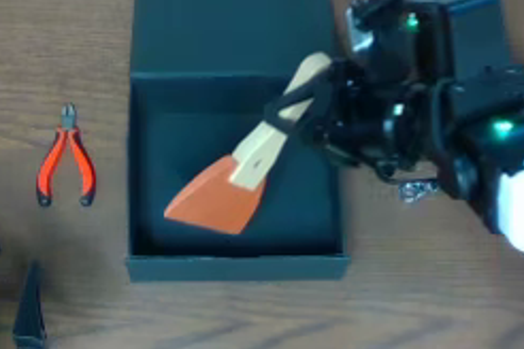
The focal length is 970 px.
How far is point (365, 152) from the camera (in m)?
0.731
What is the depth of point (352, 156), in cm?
73.3
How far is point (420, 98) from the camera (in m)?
0.702
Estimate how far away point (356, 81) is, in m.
0.723
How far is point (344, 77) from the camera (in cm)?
71.0
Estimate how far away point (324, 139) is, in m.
0.707
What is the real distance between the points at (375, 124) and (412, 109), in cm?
3.1
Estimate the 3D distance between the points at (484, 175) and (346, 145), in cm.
14.1
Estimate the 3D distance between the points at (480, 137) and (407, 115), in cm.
9.7
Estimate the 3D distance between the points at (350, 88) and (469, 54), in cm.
11.4
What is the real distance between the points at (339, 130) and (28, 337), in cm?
27.0
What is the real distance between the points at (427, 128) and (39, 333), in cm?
31.2
